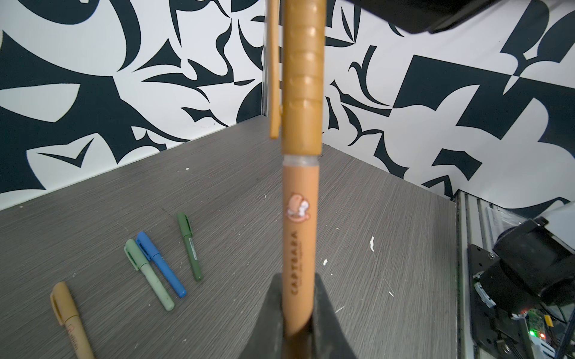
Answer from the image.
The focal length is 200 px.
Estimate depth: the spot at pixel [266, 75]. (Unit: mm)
796
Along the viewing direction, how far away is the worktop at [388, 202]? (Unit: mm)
510
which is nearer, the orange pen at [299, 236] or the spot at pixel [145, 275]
orange pen at [299, 236]
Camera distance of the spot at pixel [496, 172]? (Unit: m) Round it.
0.53
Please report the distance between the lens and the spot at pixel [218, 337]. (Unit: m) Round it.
0.26
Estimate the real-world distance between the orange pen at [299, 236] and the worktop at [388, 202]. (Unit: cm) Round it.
51
